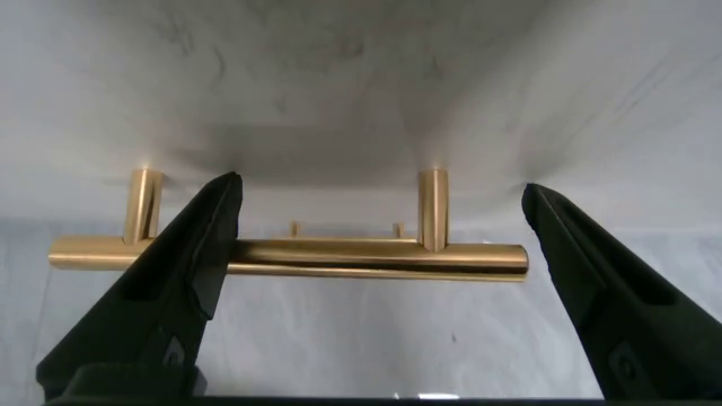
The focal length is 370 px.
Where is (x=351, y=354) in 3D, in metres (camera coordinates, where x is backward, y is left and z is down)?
(-0.529, 0.011, 0.214)

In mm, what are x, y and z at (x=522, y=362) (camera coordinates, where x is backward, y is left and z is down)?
(-520, -229, 222)

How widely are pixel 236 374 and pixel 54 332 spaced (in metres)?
0.289

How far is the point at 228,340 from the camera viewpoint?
21.10 inches

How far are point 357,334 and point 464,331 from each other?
0.153 meters

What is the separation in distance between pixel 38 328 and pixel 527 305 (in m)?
0.726

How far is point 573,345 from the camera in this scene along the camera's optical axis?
0.522 m

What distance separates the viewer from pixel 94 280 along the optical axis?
56.9 centimetres

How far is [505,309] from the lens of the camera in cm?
53.3

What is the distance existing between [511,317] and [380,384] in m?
0.208

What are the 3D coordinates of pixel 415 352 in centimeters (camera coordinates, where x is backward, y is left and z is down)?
(-52.7, -8.0, 21.0)

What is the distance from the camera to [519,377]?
1.697 feet

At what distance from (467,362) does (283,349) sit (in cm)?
26.0

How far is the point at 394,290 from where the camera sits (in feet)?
1.775

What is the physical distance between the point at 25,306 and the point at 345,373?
0.501 m

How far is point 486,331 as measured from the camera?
1.737 feet

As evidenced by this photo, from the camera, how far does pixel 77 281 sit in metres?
0.571

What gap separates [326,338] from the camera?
1.749ft
